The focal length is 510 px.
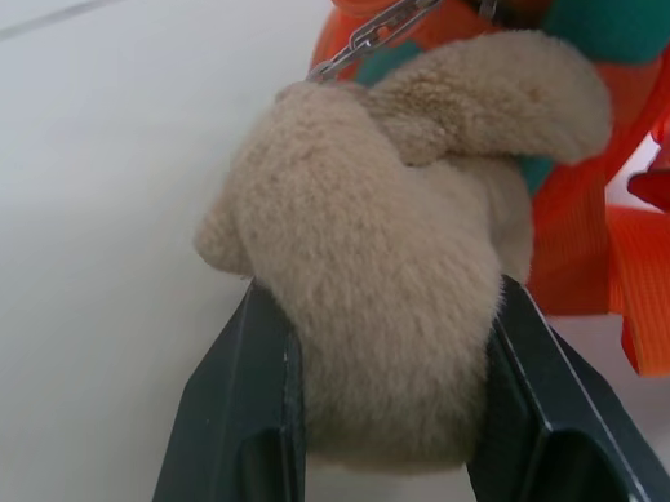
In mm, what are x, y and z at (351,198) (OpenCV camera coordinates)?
(2, -7, 71)

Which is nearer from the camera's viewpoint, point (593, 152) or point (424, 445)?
point (424, 445)

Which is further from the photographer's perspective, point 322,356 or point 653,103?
point 653,103

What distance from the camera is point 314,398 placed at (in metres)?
0.07

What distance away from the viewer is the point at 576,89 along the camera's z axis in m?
0.09

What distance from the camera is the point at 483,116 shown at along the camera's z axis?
8.8cm

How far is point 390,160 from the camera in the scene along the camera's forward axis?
81 millimetres

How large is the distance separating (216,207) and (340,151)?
26 mm

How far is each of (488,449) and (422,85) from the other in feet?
0.19

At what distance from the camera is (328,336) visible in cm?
6.7

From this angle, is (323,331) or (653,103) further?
(653,103)

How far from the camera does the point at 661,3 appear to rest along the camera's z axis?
0.09 metres

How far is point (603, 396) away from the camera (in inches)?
2.51

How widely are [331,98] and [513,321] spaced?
0.152 feet

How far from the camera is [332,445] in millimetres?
72

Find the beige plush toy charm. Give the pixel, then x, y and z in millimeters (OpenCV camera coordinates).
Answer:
[396, 298], at (8, 6, 67)

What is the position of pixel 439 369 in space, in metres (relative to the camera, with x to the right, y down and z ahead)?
(0.013, 0.015, 0.067)

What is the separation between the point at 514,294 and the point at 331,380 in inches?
1.16
